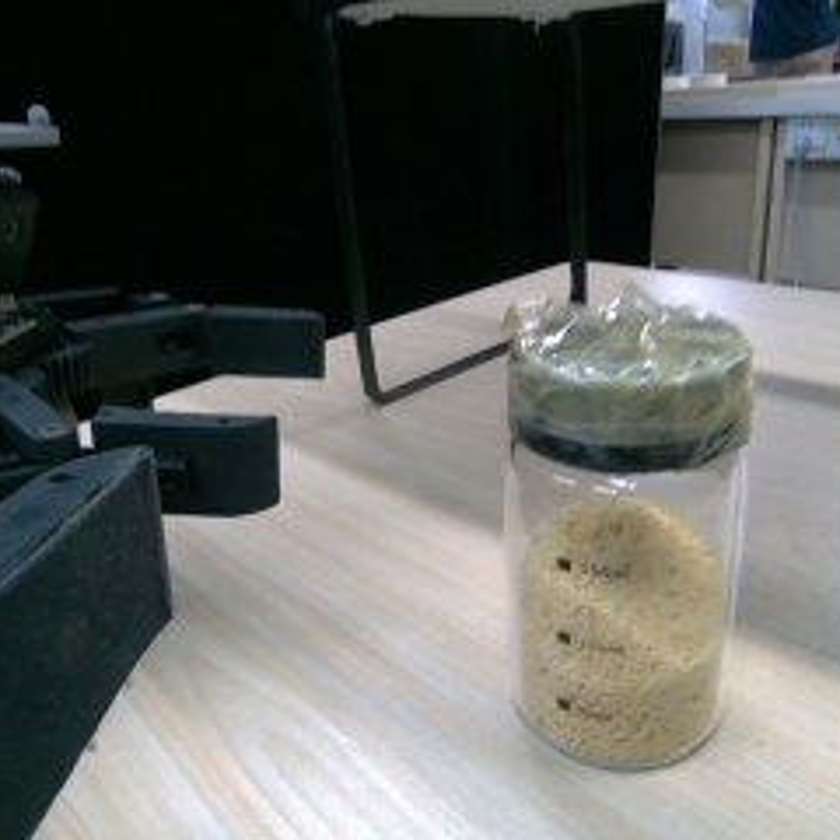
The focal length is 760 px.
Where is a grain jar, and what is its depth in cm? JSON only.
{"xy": [624, 540], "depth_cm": 16.8}
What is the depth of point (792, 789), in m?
0.188
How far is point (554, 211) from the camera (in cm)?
158.4
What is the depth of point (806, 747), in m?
0.199
